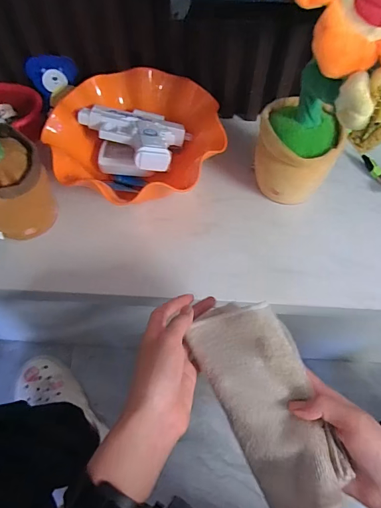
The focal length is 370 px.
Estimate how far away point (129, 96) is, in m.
0.48
